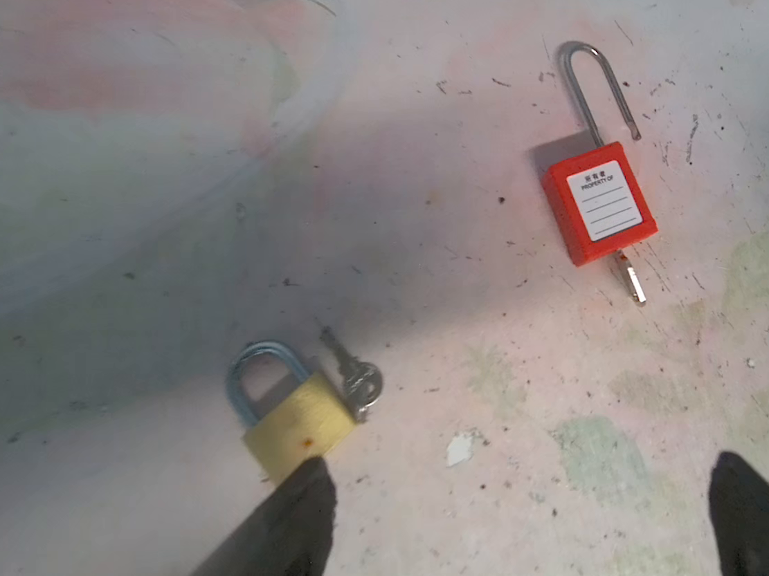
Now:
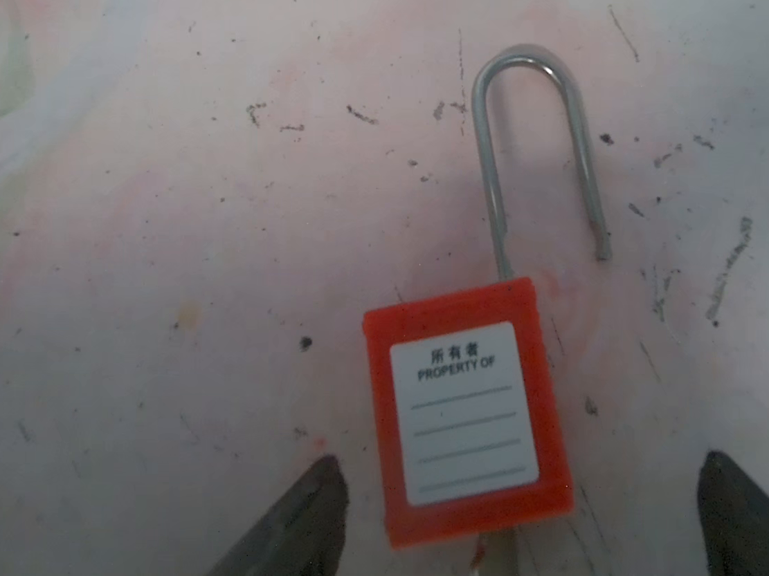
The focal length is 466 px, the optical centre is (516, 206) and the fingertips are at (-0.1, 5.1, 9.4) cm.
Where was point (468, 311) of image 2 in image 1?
[596, 159]
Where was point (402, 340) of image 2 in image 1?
[571, 174]
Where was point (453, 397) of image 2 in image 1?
[599, 195]
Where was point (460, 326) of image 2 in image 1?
[594, 165]
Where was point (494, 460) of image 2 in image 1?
[622, 217]
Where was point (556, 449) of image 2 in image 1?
[646, 208]
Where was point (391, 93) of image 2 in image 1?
[513, 70]
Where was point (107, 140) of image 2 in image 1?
[357, 109]
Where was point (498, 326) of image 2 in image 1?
[611, 163]
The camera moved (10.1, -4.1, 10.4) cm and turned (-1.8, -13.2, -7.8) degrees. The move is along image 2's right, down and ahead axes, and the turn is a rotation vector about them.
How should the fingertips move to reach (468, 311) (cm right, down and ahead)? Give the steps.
Match in image 1: (596, 159)
Lens distortion: small
With the camera's turn undone = (596, 159) rotated by (1.8, 13.2, 7.8) degrees = (721, 160)
Disparity in x = 721 − 468 = 253 px
Pixels from centre = 721 − 516 = 205 px
Depth = (focal length × move right − pixels from centre × move ahead) / disparity = (466 × 10.1 − 205 × 10.4) / 253 = (4706.6 − 2132) / 253 = 2574.6 / 253 = 10.2 cm
Right of the camera ≈ -1.0 cm
Down from the camera ≈ 2.1 cm
Offset = (right, down, depth) − fingertips = (-1.0, 2.1, 10.2) − (-0.1, 5.1, 9.4) = (-0.9, -3.0, 0.8) cm
Between the fingers? no
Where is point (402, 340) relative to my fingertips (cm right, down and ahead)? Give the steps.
Match in image 1: (571, 174)
Lens distortion: small
With the camera's turn undone = (571, 174) rotated by (1.8, 13.2, 7.8) degrees = (690, 173)
Disparity in x = 690 − 402 = 288 px
Pixels from centre = 690 − 516 = 174 px
Depth = (focal length × move right − pixels from centre × move ahead) / disparity = (466 × 10.1 − 174 × 10.4) / 288 = (4706.6 − 1809.6) / 288 = 2897 / 288 = 10.1 cm
Right of the camera ≈ -2.5 cm
Down from the camera ≈ 2.7 cm
Offset = (right, down, depth) − fingertips = (-2.5, 2.7, 10.1) − (-0.1, 5.1, 9.4) = (-2.4, -2.4, 0.7) cm
Between the fingers? no
